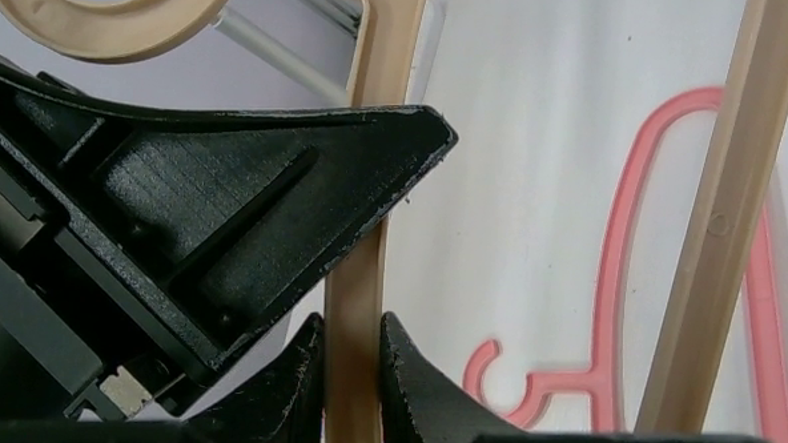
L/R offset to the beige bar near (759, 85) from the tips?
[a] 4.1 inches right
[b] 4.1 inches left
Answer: a
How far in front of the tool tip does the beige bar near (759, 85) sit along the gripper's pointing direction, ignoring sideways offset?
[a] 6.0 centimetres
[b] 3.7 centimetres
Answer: b
